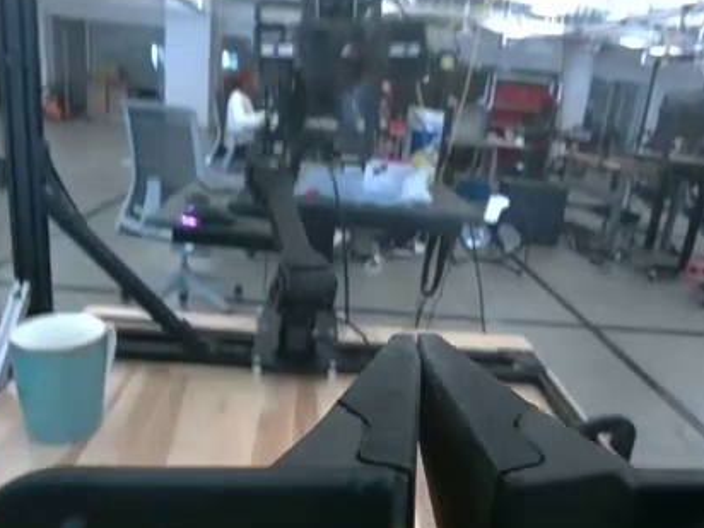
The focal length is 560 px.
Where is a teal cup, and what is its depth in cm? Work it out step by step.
Position in the image: (62, 342)
Opposite edges: (62, 313), (62, 443)
Size in the image = 443 - 313 = 130 px
Actual size: about 14.1 cm
Distance from the camera = focal length * actual size / size in the image = 560 * 14.1 / 130 = 60.7 cm
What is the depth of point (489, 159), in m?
4.44
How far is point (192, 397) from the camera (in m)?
0.70
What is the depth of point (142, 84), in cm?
391.2
